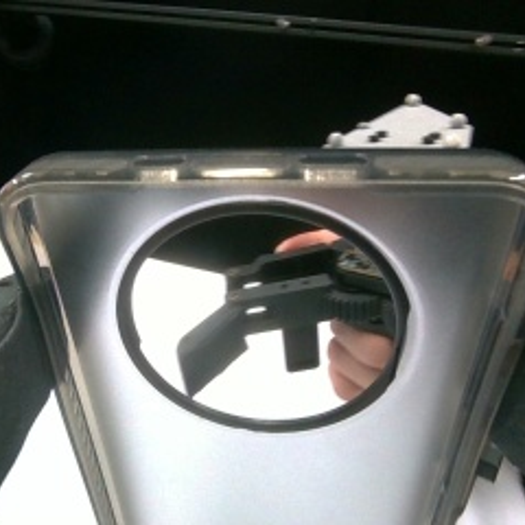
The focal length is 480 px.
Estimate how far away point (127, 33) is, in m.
1.275
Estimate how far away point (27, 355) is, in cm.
7.9
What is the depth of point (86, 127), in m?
1.413
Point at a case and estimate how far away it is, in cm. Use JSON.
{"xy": [449, 215], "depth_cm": 6.4}
